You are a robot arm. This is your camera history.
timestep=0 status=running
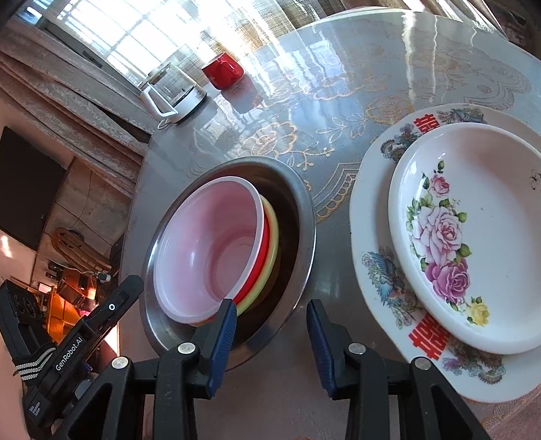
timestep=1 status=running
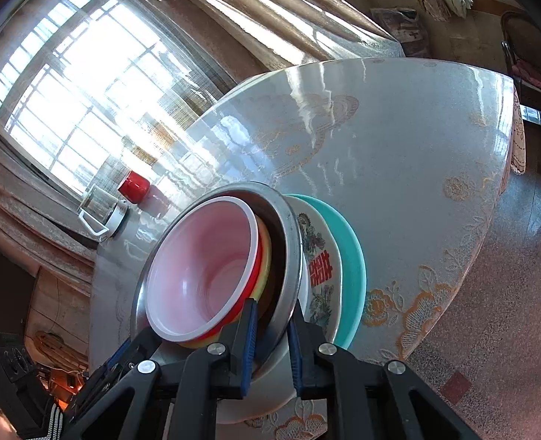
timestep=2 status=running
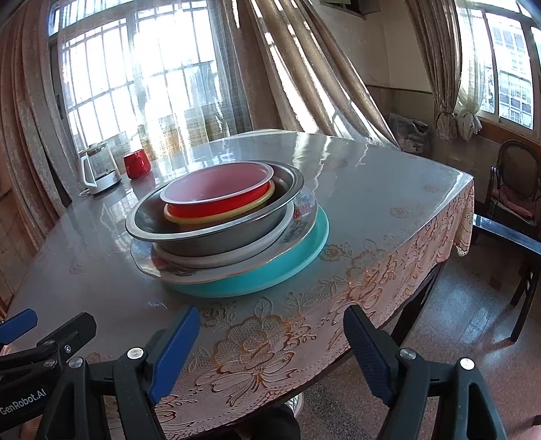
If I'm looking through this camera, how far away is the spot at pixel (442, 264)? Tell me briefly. Roughly 40.5 cm.
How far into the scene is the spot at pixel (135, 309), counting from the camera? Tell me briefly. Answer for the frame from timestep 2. About 19.7 cm.
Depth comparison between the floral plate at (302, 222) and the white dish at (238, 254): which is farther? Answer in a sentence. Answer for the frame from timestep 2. The floral plate is further.
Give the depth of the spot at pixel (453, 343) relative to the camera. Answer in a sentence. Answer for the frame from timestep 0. The camera is 6.9 cm from the spot at pixel (453, 343).
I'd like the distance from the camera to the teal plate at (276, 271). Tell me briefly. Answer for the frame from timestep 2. Close to 18.2 cm.
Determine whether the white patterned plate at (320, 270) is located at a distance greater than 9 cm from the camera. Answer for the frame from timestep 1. Yes.
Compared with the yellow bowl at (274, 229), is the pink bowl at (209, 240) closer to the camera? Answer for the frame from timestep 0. No.
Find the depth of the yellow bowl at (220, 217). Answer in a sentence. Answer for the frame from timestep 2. Its depth is about 17.9 cm.
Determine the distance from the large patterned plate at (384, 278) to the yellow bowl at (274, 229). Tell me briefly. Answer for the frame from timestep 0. Straight line: 7.0 cm.
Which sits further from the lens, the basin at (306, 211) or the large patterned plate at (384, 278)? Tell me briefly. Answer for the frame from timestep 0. Looks like the basin.
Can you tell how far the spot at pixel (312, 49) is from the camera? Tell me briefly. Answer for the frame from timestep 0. Looks like 40.8 cm.
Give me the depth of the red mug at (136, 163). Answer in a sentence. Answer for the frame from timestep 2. It's about 64.7 cm away.
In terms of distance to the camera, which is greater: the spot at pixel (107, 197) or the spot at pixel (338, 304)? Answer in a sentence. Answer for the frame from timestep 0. The spot at pixel (107, 197) is the farther one.
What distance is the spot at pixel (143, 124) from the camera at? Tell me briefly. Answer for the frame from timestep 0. About 85.9 cm from the camera.
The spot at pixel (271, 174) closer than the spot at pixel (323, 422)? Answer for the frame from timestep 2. Yes.
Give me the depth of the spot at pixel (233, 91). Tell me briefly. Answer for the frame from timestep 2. Looks like 116.7 cm.
